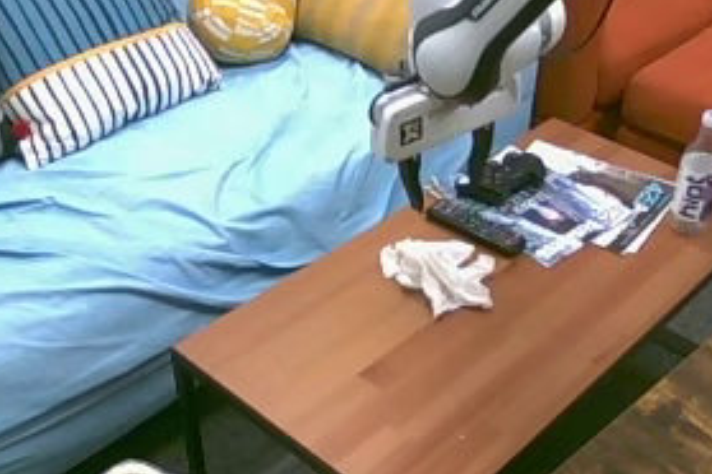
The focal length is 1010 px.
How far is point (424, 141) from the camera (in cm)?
117.7
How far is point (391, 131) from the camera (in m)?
1.139
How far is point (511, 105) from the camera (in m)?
1.227
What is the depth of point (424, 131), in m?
1.168
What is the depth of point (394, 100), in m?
1.136
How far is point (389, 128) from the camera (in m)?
1.135
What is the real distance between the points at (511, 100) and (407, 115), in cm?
15.6
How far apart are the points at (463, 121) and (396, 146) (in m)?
0.094
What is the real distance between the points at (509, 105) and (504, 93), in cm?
2.3
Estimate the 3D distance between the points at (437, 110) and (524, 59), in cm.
17.2
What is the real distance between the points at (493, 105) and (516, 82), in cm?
3.8
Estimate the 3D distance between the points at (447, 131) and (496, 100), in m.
0.073
